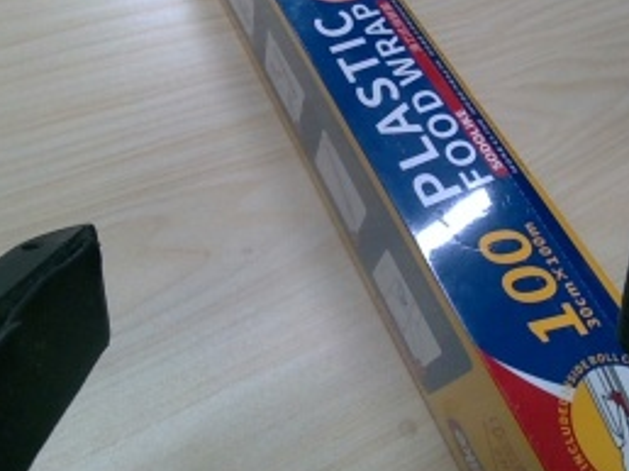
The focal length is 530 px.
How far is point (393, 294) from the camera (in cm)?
17.8
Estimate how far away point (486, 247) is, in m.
0.153
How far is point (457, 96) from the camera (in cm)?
17.9
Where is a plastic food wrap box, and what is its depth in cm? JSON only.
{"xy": [493, 294], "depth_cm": 14.6}
